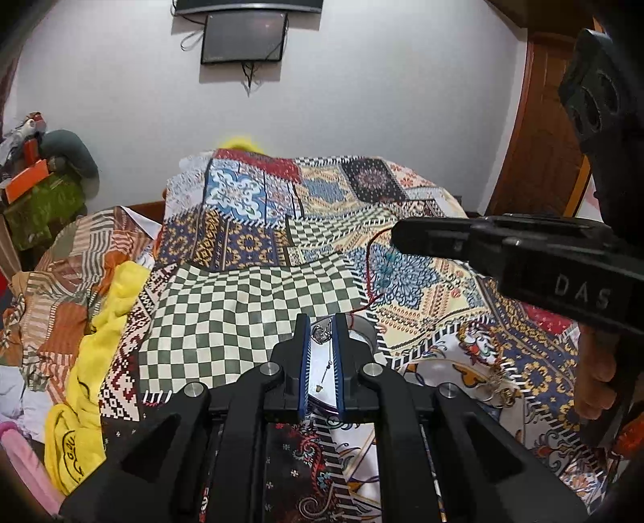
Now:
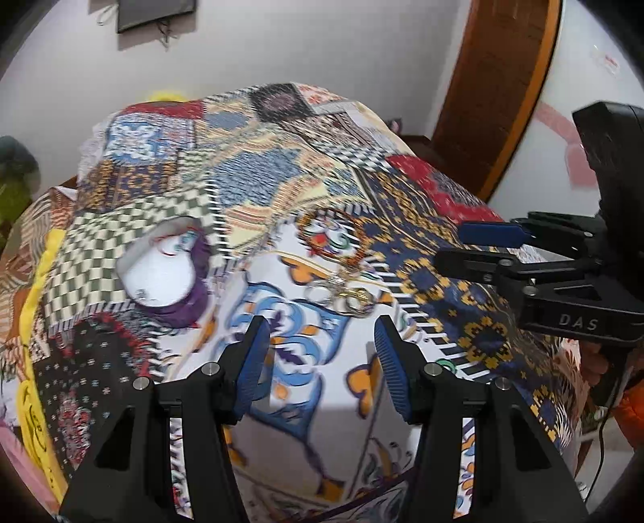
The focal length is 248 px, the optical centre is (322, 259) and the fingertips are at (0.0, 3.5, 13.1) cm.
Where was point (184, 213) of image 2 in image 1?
[335, 304]
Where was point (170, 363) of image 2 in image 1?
[350, 456]
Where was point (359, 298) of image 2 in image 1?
[506, 395]
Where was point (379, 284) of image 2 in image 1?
[513, 384]
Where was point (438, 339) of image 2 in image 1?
[547, 418]
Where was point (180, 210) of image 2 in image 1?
[330, 299]
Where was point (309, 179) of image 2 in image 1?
[449, 288]
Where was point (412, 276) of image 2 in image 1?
[530, 376]
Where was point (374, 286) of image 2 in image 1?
[511, 385]
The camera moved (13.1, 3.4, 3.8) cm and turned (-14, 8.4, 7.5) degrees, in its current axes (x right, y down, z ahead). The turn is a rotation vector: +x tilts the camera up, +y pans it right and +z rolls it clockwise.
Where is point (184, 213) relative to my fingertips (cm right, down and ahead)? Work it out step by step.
Match in image 1: (335, 304)
Lens distortion: too large to triangulate
Estimated depth ~ 24.7 cm
Right of the camera ~ -15.8 cm
Down from the camera ~ -5.2 cm
From the fingertips = (right, down, depth) - fingertips = (-15.8, -5.2, 24.7) - (0.0, 3.5, 13.1) = (-15.8, -8.7, 11.6) cm
Between the fingers? no
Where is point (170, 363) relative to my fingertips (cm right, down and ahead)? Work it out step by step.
Match in image 1: (350, 456)
Lens distortion: too large to triangulate
Estimated depth ~ 14.9 cm
Right of the camera ~ -11.5 cm
Down from the camera ~ 7.9 cm
From the fingertips = (right, down, depth) - fingertips = (-11.5, 7.9, 14.9) - (0.0, 3.5, 13.1) = (-11.5, 4.4, 1.8) cm
Between the fingers? no
